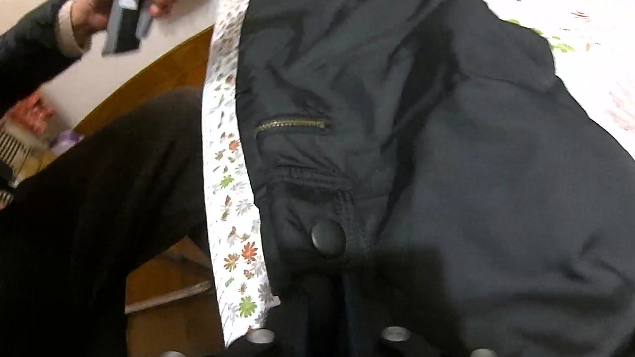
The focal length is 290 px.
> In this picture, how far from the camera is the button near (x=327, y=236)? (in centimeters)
13.3 centimeters
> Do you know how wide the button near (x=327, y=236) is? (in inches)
0.6 inches
